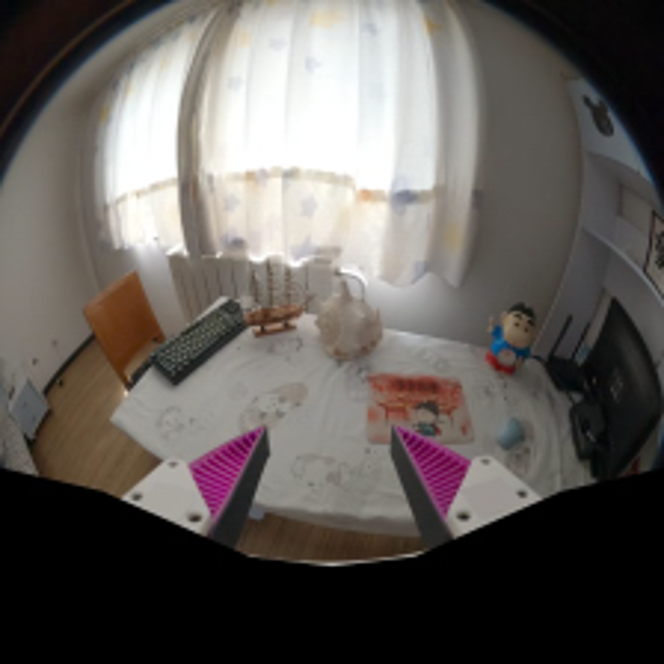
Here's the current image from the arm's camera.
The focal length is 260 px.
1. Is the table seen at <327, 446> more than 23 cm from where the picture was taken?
Yep
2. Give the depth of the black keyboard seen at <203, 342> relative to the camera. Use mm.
656 mm
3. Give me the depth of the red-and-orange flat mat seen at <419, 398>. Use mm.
606 mm
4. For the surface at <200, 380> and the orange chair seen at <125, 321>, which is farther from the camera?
The orange chair seen at <125, 321>
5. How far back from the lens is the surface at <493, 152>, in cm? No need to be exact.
58 cm
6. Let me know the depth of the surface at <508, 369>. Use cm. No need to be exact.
65 cm
